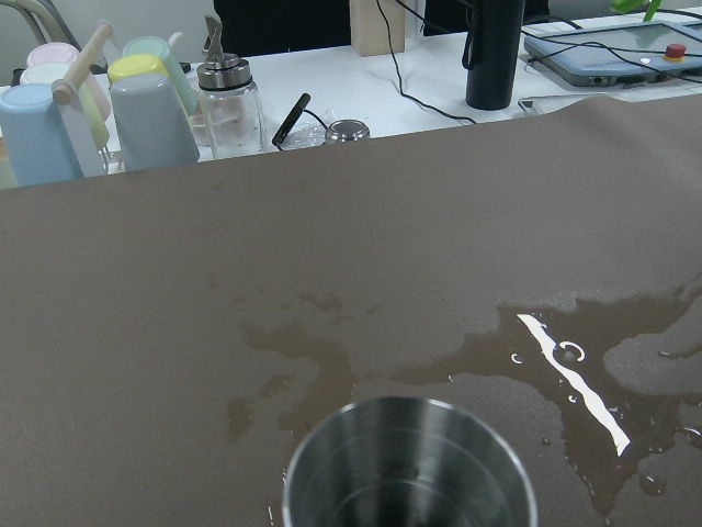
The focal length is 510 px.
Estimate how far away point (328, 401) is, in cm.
25.6
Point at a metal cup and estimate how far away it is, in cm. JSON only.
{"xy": [408, 467], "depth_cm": 20.7}
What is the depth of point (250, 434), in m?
0.24
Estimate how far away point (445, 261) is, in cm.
33.8
